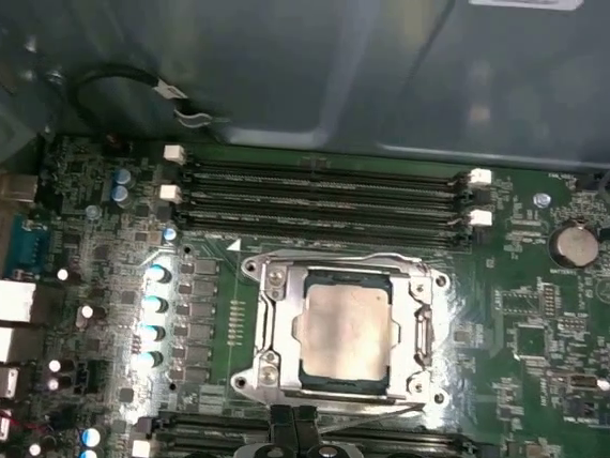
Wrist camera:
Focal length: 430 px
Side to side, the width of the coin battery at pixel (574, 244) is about 2.3 centimetres.
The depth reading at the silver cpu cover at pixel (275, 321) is 20.0 centimetres.
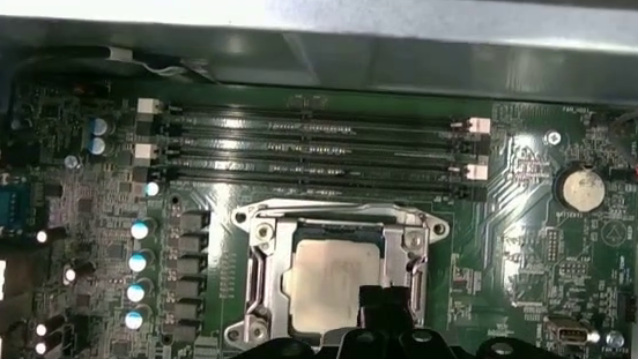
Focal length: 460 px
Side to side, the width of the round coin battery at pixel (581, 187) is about 2.3 centimetres.
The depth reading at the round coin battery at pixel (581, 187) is 21.3 centimetres.
